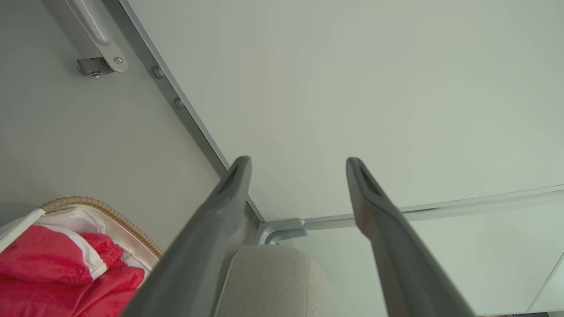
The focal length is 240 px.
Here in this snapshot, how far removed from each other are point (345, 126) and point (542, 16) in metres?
0.46

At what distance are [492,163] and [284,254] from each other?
25.96 inches

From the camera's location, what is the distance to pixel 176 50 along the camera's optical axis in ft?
1.89

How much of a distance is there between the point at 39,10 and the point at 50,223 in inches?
16.37

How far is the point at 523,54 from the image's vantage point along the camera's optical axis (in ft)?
1.46

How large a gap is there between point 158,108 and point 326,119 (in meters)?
0.47

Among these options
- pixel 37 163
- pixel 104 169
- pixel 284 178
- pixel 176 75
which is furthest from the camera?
pixel 284 178

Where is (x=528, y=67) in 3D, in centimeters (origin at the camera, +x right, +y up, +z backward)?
(54.3, 20.0, -46.0)

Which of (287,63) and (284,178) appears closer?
(287,63)

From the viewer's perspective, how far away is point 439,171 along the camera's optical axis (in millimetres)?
694

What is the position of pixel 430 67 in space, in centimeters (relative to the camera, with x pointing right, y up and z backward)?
(33.8, 20.7, -50.6)

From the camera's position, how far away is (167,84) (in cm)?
70.7

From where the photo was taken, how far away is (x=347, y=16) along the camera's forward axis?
470 millimetres

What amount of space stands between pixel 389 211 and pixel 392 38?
53.3cm

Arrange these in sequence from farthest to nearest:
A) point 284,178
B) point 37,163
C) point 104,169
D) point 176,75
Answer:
point 284,178 → point 176,75 → point 104,169 → point 37,163

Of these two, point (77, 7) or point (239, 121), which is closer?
point (77, 7)

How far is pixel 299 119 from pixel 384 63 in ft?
0.83

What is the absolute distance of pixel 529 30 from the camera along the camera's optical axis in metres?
0.42

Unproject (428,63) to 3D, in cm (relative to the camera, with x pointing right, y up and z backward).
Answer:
(32.9, 21.4, -50.0)

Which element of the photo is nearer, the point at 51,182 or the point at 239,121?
the point at 51,182

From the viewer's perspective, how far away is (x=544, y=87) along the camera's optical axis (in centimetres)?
47.6

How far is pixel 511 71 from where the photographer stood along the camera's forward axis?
18.62 inches

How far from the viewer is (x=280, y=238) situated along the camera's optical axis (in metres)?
1.02
